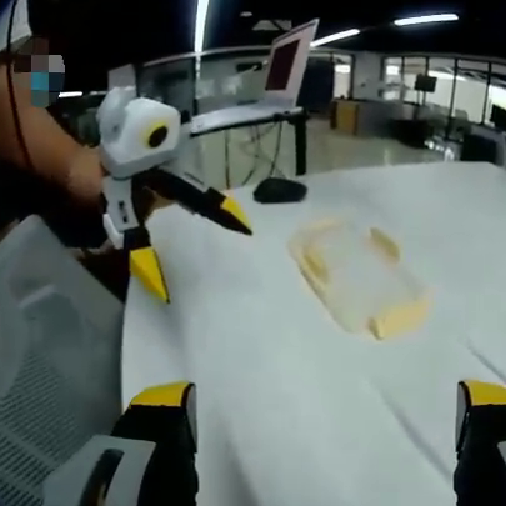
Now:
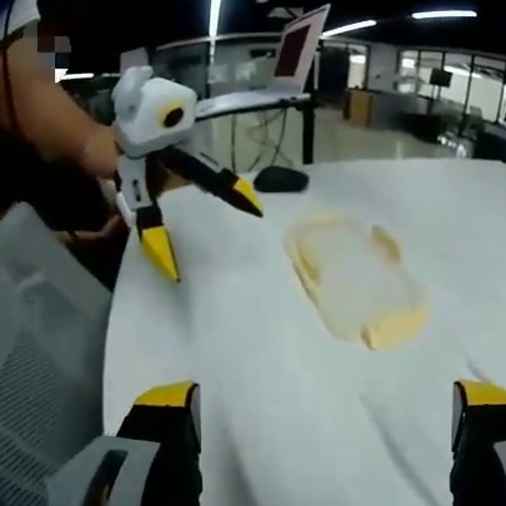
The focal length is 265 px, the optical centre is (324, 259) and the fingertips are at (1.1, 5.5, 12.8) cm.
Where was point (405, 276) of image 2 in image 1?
[405, 273]
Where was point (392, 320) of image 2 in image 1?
[396, 311]
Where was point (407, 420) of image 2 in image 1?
[418, 407]
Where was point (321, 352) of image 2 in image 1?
[332, 345]
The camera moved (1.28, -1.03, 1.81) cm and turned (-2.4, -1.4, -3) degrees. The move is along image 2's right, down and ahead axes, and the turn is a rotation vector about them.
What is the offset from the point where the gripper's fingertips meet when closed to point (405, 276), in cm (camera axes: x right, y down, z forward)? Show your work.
Same point in image 1: (405, 273)
Lens distortion: small
With the camera's turn undone = (405, 273) rotated by (2.4, 1.4, 3) degrees = (411, 266)
Disparity in y = 266 - 276 = -10 px
Pixels from centre = 266 - 259 = 7 px
Depth = (focal length * move down - pixels from centre * move ahead) / disparity = (265 * (-1.03) - 7 * 1.81) / (-10) = (-272.95 - 12.67) / (-10) = -285.62 / (-10) = 28.6 cm
Right of the camera ~ 9.0 cm
Down from the camera ~ 1.9 cm
Offset = (right, down, depth) - fingertips = (9.0, 1.9, 28.6) - (1.1, 5.5, 12.8) = (7.9, -3.6, 15.8) cm
Is that point where the fingertips would close? no
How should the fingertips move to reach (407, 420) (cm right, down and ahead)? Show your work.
Same point in image 1: (418, 407)
Lens distortion: too large to triangulate
Estimated depth ~ 16.8 cm
Right of the camera ~ 6.3 cm
Down from the camera ~ 12.3 cm
Offset = (right, down, depth) - fingertips = (6.3, 12.3, 16.8) - (1.1, 5.5, 12.8) = (5.2, 6.8, 4.0) cm
Is that point where the fingertips would close? no
